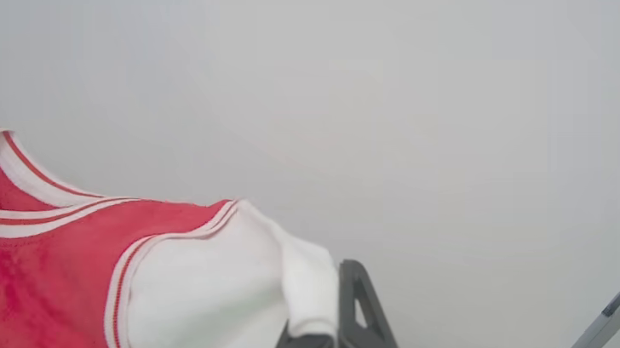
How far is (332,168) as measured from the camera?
0.518 meters

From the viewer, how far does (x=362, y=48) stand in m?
0.442

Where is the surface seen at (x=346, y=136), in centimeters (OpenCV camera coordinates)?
(4.2, -4.2, 49.2)

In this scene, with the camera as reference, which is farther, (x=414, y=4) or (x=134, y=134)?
(x=134, y=134)

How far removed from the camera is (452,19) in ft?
1.321

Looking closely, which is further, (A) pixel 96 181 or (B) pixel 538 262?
(A) pixel 96 181

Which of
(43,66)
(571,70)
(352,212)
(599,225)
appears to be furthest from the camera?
(43,66)

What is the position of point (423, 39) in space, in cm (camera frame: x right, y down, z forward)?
(11.2, -13.1, 41.9)

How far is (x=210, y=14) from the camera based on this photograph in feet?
1.586

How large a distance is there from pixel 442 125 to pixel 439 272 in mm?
202

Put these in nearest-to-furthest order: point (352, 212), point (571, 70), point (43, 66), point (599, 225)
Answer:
point (571, 70)
point (599, 225)
point (352, 212)
point (43, 66)

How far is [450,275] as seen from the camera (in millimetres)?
530

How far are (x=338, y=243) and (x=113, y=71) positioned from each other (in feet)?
1.223

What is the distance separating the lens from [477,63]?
411 millimetres

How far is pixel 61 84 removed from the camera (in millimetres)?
618

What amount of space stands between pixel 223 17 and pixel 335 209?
10.31 inches

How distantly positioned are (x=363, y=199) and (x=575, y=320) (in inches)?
12.03

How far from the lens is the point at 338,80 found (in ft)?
1.526

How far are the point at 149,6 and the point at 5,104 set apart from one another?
35.8 centimetres

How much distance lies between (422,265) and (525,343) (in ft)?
0.588

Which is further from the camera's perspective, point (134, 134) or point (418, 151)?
point (134, 134)

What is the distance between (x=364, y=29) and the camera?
0.433 meters

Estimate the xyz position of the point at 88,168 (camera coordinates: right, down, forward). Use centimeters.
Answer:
(-35.1, -0.7, 68.4)
